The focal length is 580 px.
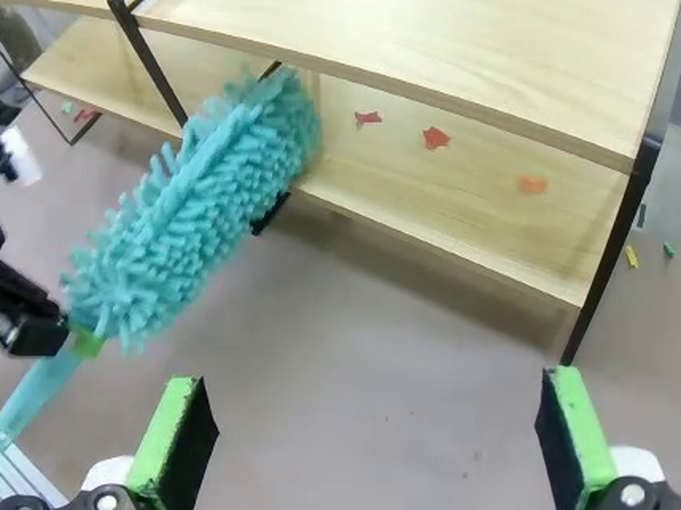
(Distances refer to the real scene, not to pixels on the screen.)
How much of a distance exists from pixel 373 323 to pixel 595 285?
0.289 m

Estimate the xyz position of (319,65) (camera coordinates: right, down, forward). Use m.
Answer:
(-0.014, -0.121, 0.354)

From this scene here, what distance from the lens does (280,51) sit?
36.2cm

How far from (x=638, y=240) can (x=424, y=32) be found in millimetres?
408

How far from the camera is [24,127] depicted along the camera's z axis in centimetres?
93.9

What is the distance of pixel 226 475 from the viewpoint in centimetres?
56.6

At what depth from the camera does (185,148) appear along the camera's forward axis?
17.96 inches

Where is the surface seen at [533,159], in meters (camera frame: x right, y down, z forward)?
(0.174, -0.086, 0.493)

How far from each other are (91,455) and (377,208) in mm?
438

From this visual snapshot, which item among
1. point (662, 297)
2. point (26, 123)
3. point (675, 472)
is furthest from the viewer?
point (26, 123)

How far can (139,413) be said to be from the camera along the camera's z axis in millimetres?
619

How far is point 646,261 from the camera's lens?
586 mm

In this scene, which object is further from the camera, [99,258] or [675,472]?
[675,472]

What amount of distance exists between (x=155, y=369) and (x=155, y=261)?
0.862ft

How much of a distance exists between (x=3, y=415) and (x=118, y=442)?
22.5 centimetres

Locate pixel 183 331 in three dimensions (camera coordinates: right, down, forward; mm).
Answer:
(-186, 91, 661)

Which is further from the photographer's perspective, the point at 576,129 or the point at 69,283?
the point at 69,283

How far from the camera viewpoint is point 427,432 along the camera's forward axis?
55.1 centimetres

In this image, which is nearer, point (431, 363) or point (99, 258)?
point (99, 258)

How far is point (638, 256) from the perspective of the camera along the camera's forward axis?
0.590 metres

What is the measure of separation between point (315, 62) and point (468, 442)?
386 mm

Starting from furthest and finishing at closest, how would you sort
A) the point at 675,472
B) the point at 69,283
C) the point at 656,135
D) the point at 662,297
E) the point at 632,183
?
the point at 662,297
the point at 675,472
the point at 69,283
the point at 632,183
the point at 656,135

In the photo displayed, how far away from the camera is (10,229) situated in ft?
2.664
